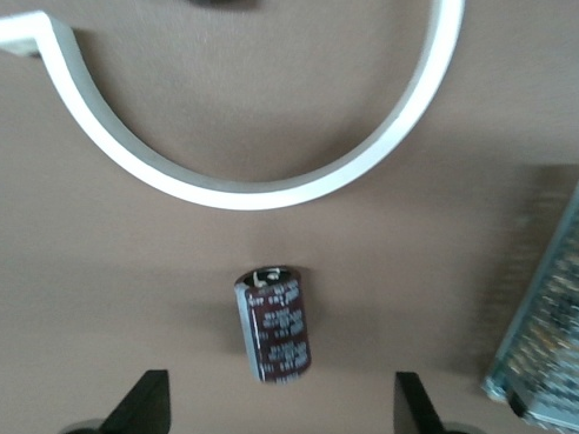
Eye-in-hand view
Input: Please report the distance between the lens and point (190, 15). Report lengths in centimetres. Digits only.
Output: 19.4
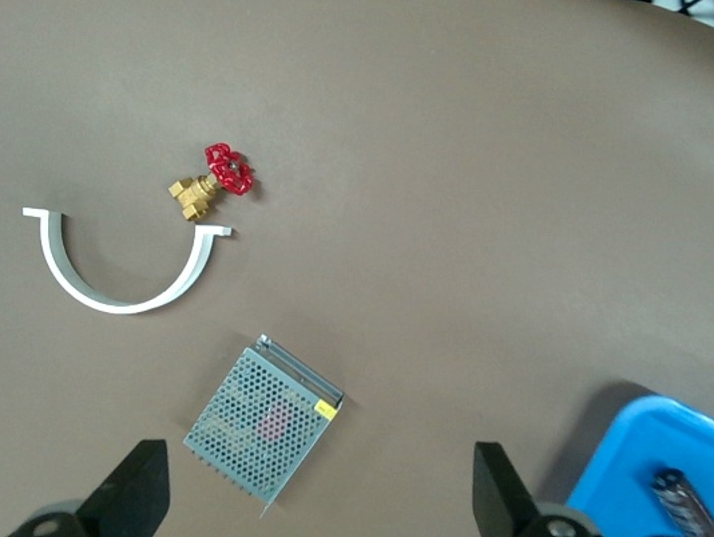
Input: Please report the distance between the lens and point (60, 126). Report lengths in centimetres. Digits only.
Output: 50.3
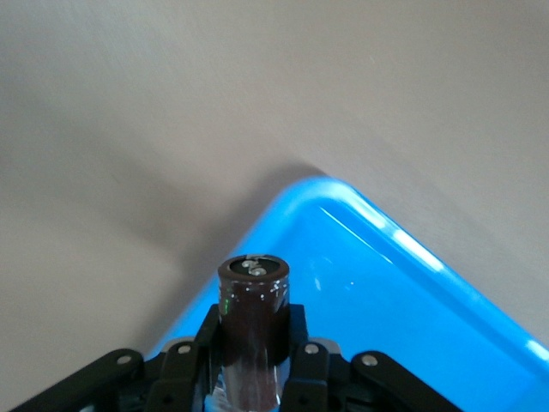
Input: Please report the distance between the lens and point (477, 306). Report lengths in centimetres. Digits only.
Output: 23.9
